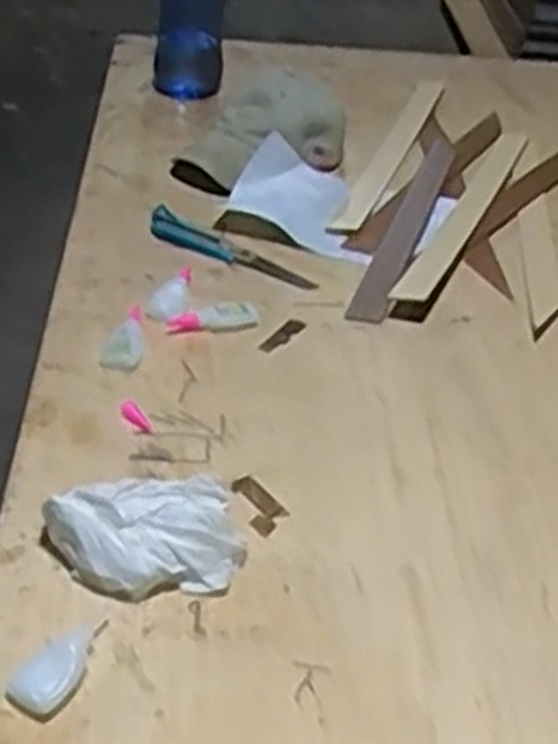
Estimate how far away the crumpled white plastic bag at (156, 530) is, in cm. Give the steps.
Edge pixels: (52, 546), (238, 530)
Physical size ≈ 15.5 cm
Apparent size = √((238 − 52)² + (546 − 530)²) = 187 px
Focal length ≈ 1050 px
Distance = focal length × physical size / apparent size = 1050 × 15.5 / 187 = 87.0 cm
